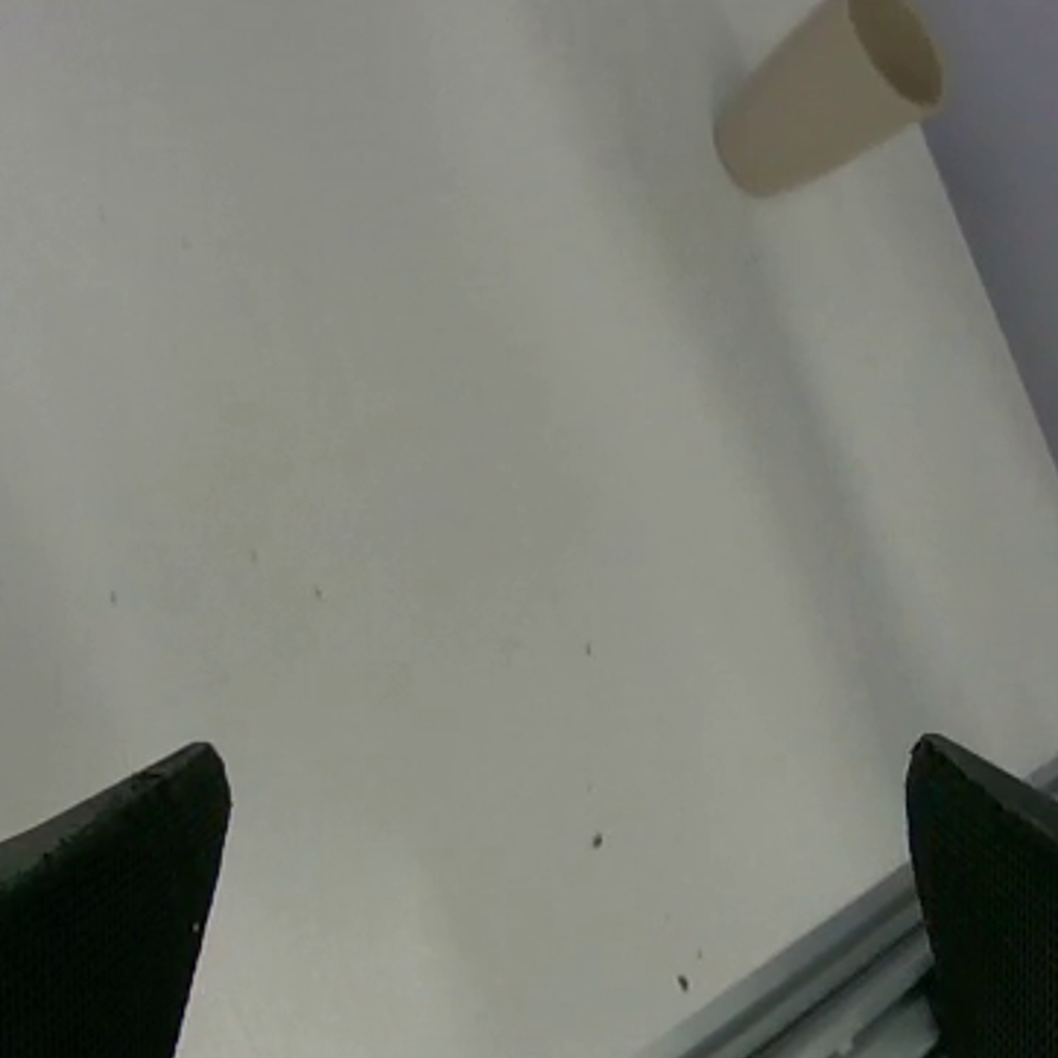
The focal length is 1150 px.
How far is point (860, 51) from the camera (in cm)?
53.9
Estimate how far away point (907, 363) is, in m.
0.687
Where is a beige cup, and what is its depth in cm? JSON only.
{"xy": [854, 74], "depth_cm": 55.0}
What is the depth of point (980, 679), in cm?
65.0
